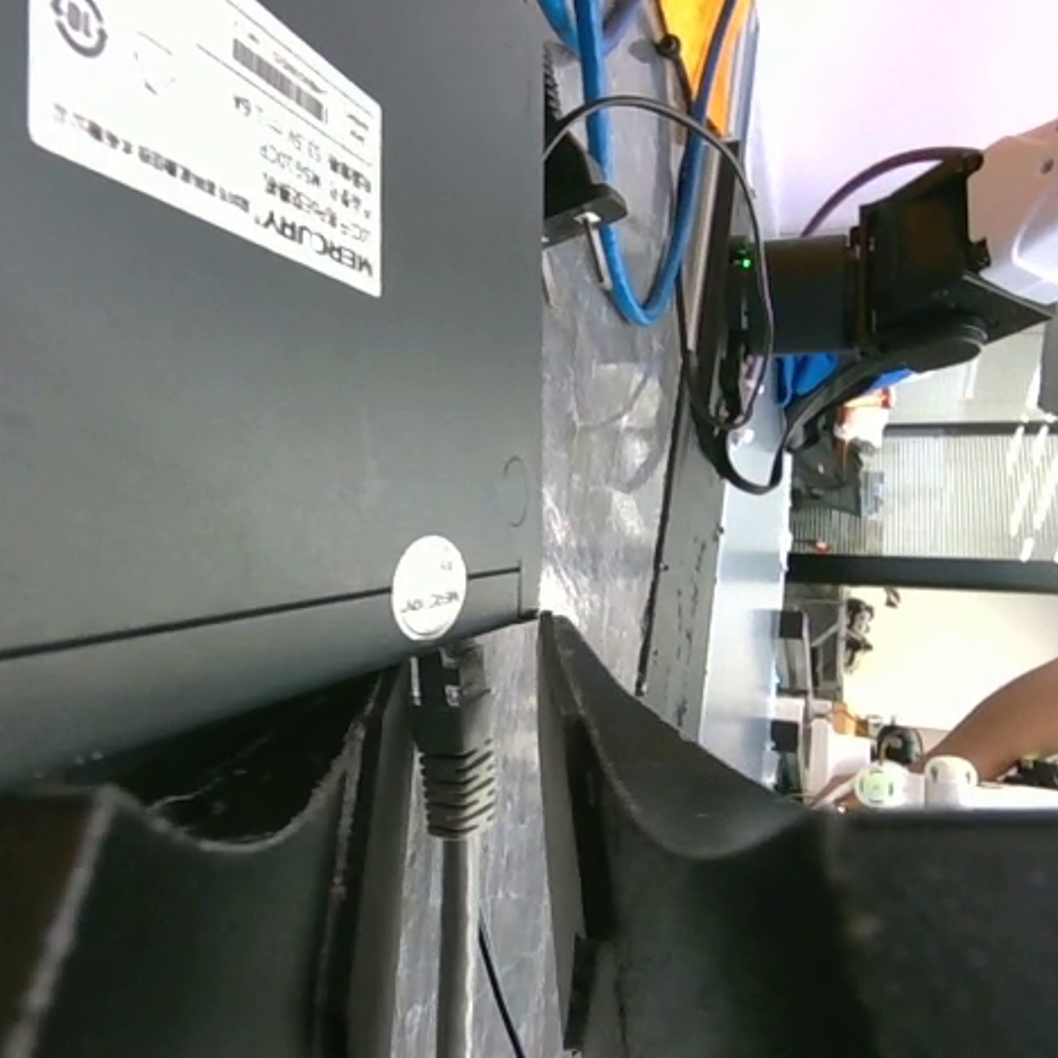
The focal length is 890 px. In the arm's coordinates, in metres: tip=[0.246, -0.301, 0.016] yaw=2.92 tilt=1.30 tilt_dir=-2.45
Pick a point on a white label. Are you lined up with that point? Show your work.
White label: at (172, 87)
Spot straight below the gripper: (475, 630)
Offset right in the picture: about -0.079 m
Offset up in the picture: about 0.055 m
Picture right, in the arm's axes = (cos(yaw), sin(yaw)) = (cos(2.92), sin(2.92)) = (-0.976, 0.220)
Picture up, in the arm's axes = (-sin(yaw), cos(yaw)) = (-0.220, -0.976)
Move = offset right * picture right + offset up * picture up = -0.079 * (-0.976, 0.220) + 0.055 * (-0.220, -0.976) = (0.065, -0.071) m
New position = tip + move = (0.246, -0.301) + (0.065, -0.071) = (0.311, -0.372) m
Distance to move = sqrt(0.065^2 + (-0.071)^2) = 0.096 m
Lined up (within 0.02 m)? 0.096 >= 0.02, so no
